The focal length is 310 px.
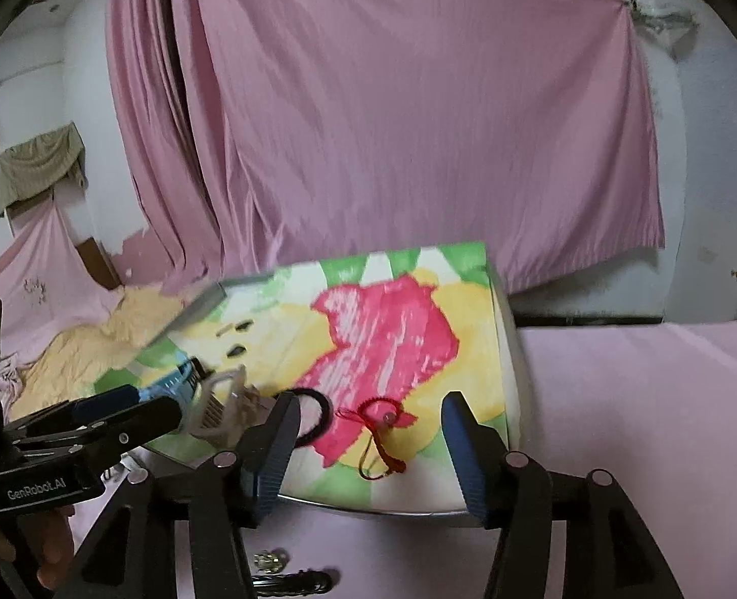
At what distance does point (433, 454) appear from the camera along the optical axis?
15.4 centimetres

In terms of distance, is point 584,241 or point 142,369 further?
point 584,241

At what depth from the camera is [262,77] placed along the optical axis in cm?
76.0

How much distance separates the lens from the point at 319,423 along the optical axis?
18.9cm

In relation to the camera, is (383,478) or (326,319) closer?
(383,478)

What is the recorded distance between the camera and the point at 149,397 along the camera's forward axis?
18.4cm

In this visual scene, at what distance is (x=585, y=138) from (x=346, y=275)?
84.0 cm

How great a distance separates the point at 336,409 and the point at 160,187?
5.546 ft

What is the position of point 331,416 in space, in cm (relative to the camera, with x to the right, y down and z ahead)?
(-2.4, 7.7, 19.3)

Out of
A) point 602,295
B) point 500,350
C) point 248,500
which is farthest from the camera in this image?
point 602,295

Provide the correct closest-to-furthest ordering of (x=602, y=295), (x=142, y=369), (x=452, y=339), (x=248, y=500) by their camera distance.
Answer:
(x=248, y=500), (x=452, y=339), (x=142, y=369), (x=602, y=295)

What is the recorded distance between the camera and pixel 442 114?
2.466 ft

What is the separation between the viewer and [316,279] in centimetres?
34.1

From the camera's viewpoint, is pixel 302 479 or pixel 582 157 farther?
pixel 582 157

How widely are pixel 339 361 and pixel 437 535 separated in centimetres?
15.6

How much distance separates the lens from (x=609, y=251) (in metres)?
0.785

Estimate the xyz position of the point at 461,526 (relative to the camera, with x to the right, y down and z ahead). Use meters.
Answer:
(0.045, 0.107, 0.115)

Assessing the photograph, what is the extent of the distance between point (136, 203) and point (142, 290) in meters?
0.576

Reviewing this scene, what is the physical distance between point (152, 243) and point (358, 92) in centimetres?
152.5

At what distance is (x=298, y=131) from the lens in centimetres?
83.9

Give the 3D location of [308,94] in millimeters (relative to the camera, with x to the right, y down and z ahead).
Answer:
(-182, -628, 789)

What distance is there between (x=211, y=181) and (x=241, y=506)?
3.762 feet

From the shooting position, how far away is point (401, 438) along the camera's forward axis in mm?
170
